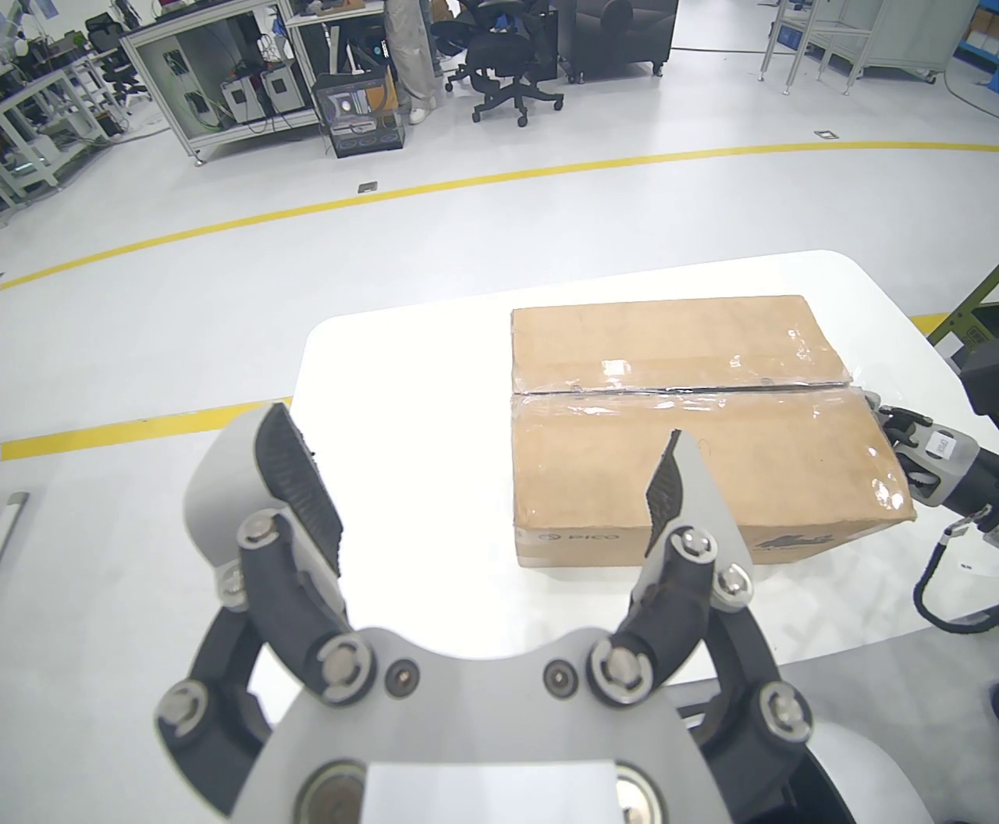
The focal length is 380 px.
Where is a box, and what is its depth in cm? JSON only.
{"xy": [802, 464], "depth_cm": 28.2}
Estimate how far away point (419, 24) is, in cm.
224.1
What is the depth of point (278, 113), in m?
2.504
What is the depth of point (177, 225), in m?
2.174
